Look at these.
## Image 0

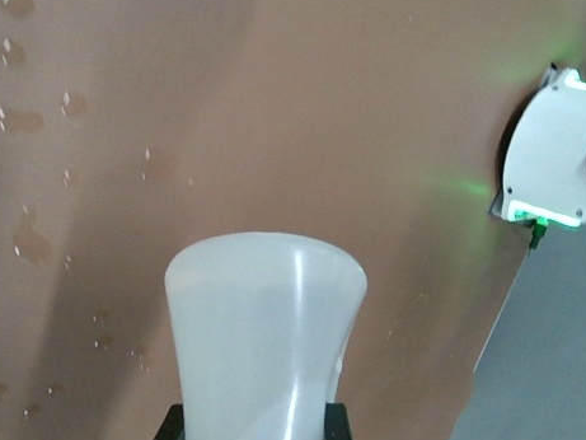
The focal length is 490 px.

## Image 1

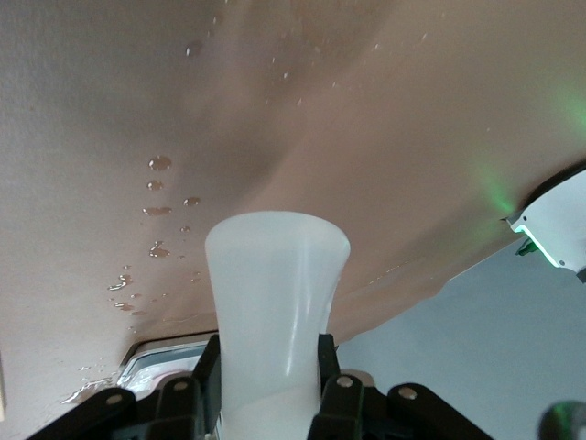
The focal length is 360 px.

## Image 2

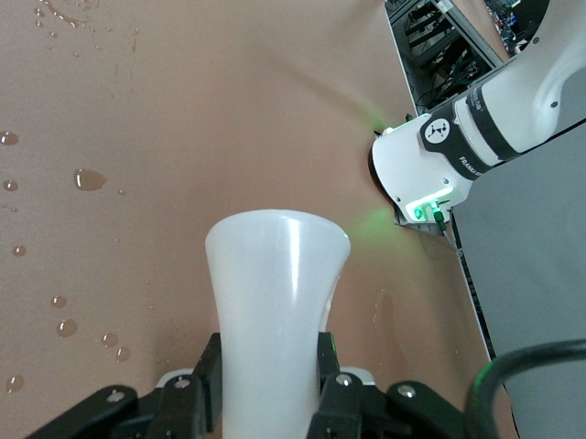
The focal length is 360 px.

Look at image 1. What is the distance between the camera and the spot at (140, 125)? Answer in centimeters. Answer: 19.3
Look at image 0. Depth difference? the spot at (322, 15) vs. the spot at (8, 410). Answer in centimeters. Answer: 5.5
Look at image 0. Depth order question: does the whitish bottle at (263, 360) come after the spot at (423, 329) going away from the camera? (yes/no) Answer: no
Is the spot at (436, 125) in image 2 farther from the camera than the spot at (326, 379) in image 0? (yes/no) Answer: yes
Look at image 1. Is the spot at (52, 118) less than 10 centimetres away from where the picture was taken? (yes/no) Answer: no
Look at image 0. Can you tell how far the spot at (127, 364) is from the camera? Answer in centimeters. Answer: 31.7
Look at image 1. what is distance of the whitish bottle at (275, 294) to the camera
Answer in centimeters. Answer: 13.0
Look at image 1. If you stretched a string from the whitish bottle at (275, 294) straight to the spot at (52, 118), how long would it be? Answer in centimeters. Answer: 14.4
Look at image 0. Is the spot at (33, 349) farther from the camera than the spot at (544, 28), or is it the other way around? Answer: spot at (544, 28)
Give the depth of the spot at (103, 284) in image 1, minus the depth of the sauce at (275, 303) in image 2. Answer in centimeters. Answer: 20.0
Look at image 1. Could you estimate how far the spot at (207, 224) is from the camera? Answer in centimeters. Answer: 29.9
